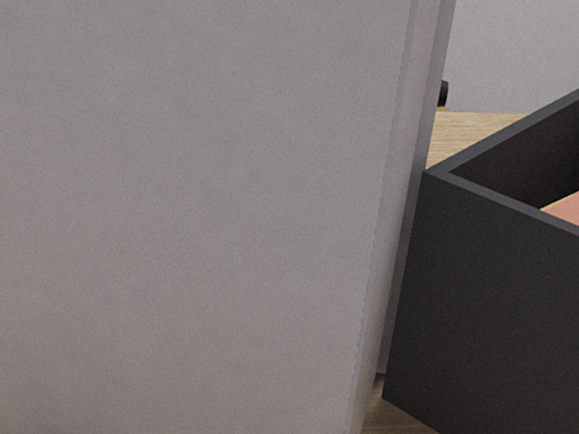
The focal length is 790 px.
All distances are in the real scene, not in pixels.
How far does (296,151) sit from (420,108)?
174mm

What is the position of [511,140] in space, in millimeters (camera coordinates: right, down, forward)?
(183, -63, 653)

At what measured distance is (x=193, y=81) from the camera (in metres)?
0.414

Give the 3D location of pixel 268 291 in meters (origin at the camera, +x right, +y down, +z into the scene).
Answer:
(-0.012, 0.044, 0.464)

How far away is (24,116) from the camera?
1.482 ft

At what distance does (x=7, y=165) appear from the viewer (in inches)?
18.55

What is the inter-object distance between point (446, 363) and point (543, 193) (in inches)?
9.24

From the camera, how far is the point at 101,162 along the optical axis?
45.3cm

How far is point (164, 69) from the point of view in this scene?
1.362 ft

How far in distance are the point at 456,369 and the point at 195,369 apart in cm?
22.3

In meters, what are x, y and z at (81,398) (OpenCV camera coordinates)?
(-0.143, 0.125, 0.548)

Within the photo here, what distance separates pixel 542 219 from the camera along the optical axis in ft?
1.738

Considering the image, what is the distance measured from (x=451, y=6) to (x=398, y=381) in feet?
1.013

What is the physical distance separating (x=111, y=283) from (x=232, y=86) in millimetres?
159

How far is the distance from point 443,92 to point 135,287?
39.5 cm

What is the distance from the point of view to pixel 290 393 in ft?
1.630

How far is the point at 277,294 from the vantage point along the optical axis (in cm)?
46.4

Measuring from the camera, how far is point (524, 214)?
535 mm
